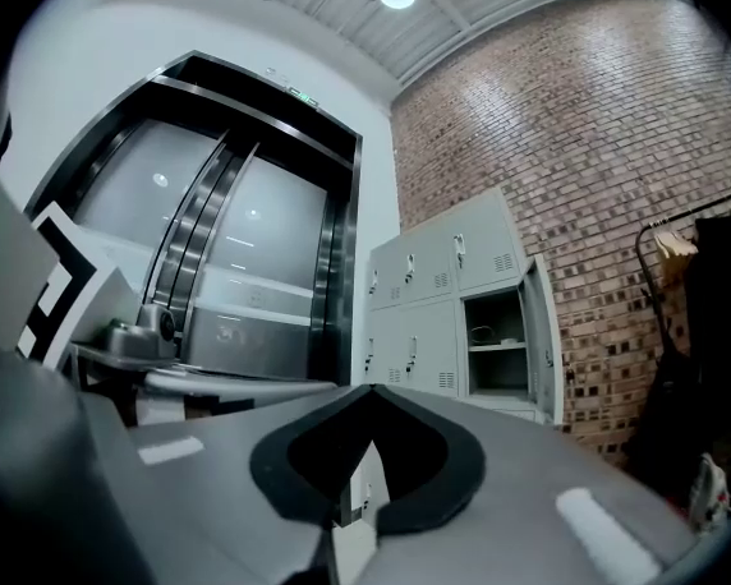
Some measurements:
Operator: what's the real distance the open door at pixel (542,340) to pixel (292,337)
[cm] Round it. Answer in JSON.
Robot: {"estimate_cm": 116}
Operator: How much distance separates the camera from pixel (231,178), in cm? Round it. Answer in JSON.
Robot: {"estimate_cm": 102}
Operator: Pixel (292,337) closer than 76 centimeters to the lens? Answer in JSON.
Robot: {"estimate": false}
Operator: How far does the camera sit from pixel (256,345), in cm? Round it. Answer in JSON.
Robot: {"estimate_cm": 97}
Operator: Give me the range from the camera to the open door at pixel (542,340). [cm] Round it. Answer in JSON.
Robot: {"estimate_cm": 38}
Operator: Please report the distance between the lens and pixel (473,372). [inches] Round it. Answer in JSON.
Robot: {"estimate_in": 29}
